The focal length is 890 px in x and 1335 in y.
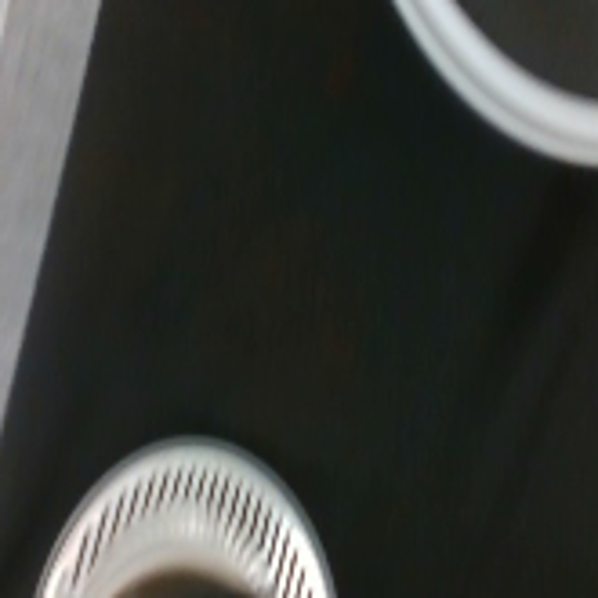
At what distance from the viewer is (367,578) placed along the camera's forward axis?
0.470 meters

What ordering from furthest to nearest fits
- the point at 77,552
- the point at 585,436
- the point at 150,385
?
the point at 585,436 → the point at 150,385 → the point at 77,552

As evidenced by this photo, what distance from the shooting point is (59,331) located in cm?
45.2

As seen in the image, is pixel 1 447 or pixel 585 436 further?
pixel 585 436

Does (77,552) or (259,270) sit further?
(259,270)

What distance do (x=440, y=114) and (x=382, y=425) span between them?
117mm

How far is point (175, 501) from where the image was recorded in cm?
43.1

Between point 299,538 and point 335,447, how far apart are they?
0.043 meters

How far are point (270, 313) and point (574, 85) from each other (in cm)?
18.1

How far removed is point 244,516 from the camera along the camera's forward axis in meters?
0.437

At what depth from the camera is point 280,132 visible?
0.470 m

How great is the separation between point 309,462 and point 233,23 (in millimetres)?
159

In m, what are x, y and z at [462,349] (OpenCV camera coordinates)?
(0.088, 0.018, 0.480)

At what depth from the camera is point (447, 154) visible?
48.3cm

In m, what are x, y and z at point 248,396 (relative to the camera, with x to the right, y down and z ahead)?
(-0.026, 0.034, 0.464)

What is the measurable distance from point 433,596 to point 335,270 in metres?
0.126

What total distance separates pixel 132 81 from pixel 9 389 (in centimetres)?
12.0

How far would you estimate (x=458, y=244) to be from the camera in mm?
482

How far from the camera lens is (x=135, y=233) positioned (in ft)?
1.503

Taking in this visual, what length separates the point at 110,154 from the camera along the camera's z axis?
0.458 m

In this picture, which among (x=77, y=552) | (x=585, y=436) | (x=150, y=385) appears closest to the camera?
(x=77, y=552)

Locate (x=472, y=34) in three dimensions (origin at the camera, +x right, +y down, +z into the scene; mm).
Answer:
(92, -93, 466)
